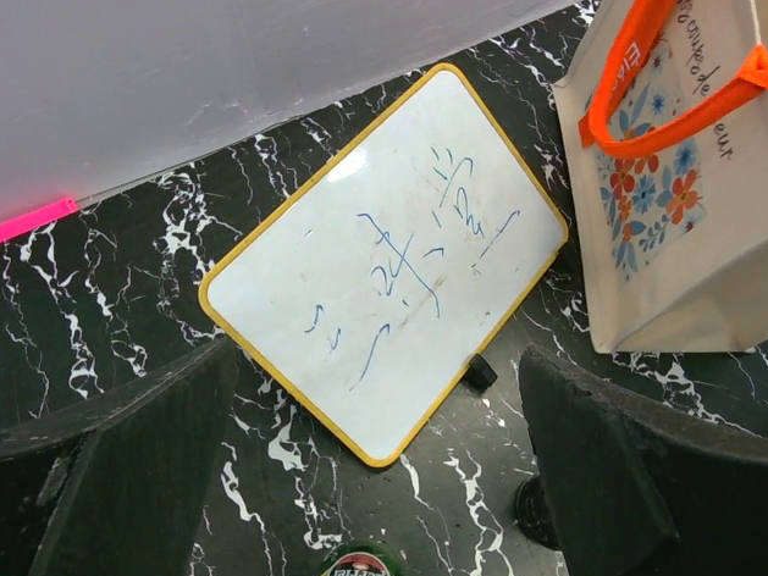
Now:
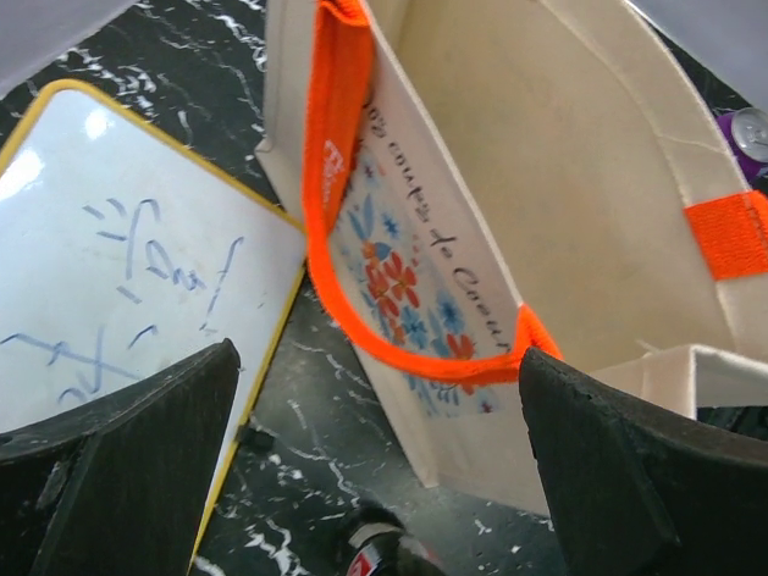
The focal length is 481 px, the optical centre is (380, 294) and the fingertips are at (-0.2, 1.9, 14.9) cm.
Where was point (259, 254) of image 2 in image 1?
[527, 229]
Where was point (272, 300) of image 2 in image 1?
[525, 269]
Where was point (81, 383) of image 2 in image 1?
[388, 266]
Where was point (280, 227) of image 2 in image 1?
[547, 215]
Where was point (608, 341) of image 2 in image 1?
out of view
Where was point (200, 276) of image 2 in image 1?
[483, 227]
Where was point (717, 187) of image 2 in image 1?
out of view
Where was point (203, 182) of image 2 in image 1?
[506, 159]
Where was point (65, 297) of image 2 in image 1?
[400, 202]
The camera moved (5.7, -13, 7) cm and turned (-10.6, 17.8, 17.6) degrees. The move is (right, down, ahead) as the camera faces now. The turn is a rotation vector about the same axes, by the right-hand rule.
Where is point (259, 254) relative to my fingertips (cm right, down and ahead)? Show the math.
In image 1: (527, 229)
Lens distortion: small
Corrected for the turn = (527, 229) rotated by (10.6, -17.8, -17.6) degrees = (338, 120)
Shift in y = 120 − 254 = -134 px
Pixels from centre = 120 − 294 = -174 px
Depth = (focal length × move down − pixels from centre × move ahead) ÷ shift = (481 × (-13) − (-174) × 7) ÷ (-134) = (-6253 − (-1218)) ÷ (-134) = -5035 ÷ (-134) = 37.6 cm
Right of the camera = (x − centre x) × depth ÷ focal length = (259 − 380) × 37.6 ÷ 481 = -9.5 cm
Down from the camera = (y − centre y) × depth ÷ focal length = (254 − 294) × 37.6 ÷ 481 = -3.1 cm
From the fingertips = (right, down, depth) − fingertips = (-9.5, -3.1, 37.6) − (-0.2, 1.9, 14.9) = (-9.3, -5.0, 22.7) cm
Between the fingers? no
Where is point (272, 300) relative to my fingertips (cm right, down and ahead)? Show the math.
In image 1: (525, 269)
Lens distortion: small
Corrected for the turn = (525, 269) rotated by (10.6, -17.8, -17.6) degrees = (348, 161)
Shift in y = 161 − 300 = -139 px
Pixels from centre = 161 − 294 = -133 px
Depth = (focal length × move down − pixels from centre × move ahead) ÷ shift = (481 × (-13) − (-133) × 7) ÷ (-139) = (-6253 − (-931)) ÷ (-139) = -5322 ÷ (-139) = 38.3 cm
Right of the camera = (x − centre x) × depth ÷ focal length = (272 − 380) × 38.3 ÷ 481 = -8.6 cm
Down from the camera = (y − centre y) × depth ÷ focal length = (300 − 294) × 38.3 ÷ 481 = 0.5 cm
From the fingertips = (right, down, depth) − fingertips = (-8.6, 0.5, 38.3) − (-0.2, 1.9, 14.9) = (-8.4, -1.4, 23.4) cm
Between the fingers? no
